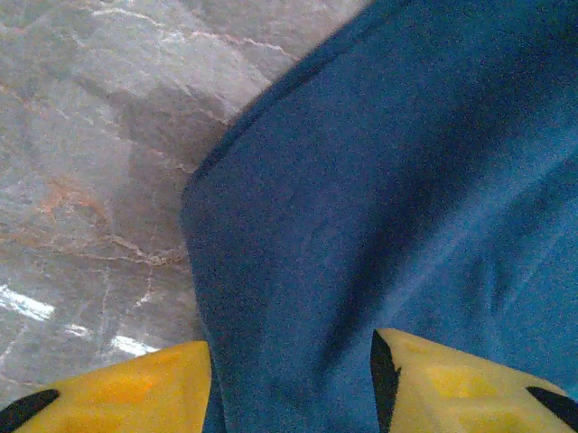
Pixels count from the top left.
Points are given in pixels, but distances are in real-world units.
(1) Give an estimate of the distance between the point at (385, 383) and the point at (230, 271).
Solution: 6.2 cm
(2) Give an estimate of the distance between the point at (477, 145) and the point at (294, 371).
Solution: 10.7 cm
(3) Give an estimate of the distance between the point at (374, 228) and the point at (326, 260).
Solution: 2.1 cm
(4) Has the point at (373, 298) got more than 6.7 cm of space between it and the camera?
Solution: yep
